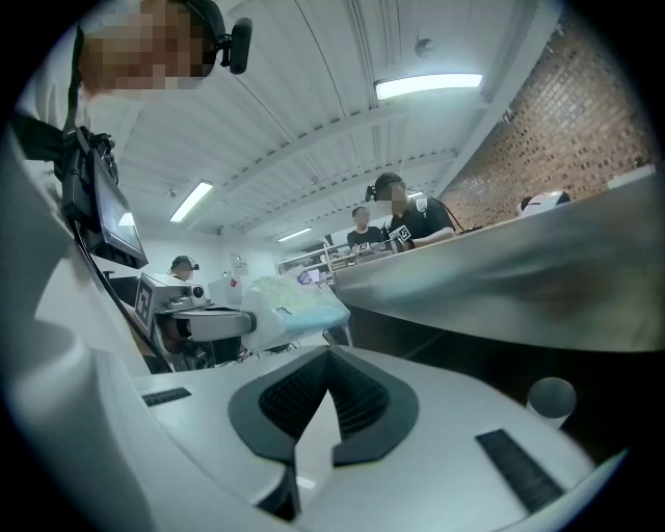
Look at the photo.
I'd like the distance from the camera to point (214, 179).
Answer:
211.1 centimeters
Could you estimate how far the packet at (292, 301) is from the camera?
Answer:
18.4 centimeters
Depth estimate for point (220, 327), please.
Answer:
15.1 centimeters
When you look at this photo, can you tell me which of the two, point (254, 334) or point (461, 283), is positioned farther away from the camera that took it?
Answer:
point (254, 334)
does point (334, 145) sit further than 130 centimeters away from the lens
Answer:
yes
